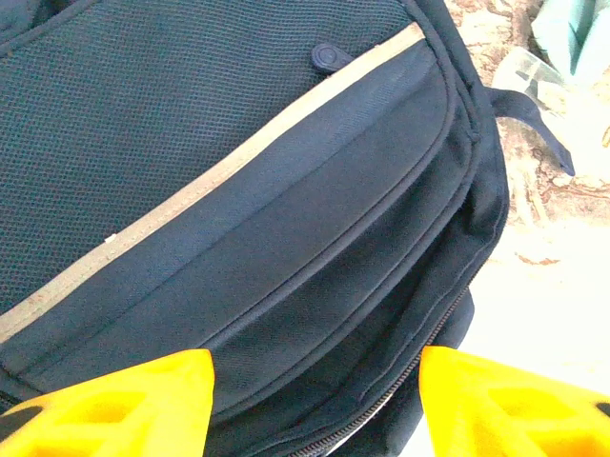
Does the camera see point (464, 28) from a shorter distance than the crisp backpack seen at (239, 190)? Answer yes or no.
no
